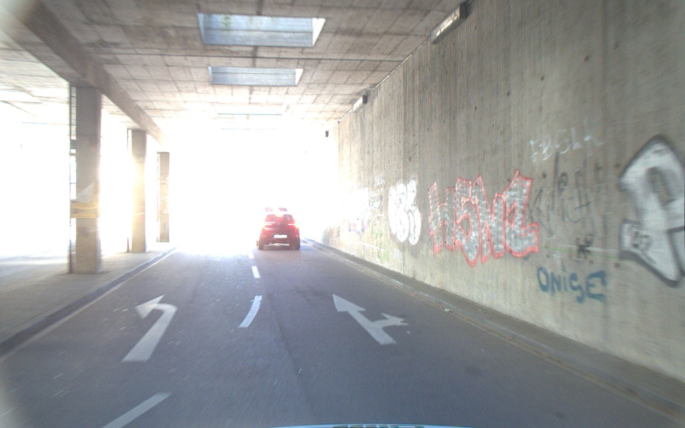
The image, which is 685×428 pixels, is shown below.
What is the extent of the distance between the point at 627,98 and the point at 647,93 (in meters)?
0.28

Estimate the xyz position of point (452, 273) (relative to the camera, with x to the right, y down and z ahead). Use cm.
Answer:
(196, 112, 1083)

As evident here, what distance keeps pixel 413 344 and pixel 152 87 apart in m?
11.5

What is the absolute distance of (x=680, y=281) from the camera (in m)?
5.21

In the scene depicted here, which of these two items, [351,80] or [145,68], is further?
[351,80]

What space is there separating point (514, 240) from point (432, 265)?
12.0 feet

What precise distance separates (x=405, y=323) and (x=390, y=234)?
22.3 ft

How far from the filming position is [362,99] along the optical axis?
18.0 m

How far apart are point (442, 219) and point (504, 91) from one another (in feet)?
10.5

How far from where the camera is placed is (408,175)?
44.5ft

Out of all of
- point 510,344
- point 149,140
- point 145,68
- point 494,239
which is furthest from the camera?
point 149,140

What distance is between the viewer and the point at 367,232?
1800 cm

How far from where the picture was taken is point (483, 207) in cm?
946

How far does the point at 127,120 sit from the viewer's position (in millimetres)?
17225

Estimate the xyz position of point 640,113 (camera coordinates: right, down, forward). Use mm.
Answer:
(2918, -920, 5755)

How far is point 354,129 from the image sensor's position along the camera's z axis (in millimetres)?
19852

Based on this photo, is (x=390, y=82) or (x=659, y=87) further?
(x=390, y=82)

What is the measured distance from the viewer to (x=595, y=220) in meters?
6.46

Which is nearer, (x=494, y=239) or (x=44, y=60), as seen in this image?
(x=494, y=239)

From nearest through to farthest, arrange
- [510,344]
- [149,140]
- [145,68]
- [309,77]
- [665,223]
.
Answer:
[665,223] < [510,344] < [145,68] < [309,77] < [149,140]

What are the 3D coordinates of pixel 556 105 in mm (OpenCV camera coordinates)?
(2610, -1259, 7232)

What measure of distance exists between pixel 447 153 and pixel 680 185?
5945mm

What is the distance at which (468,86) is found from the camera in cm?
1000
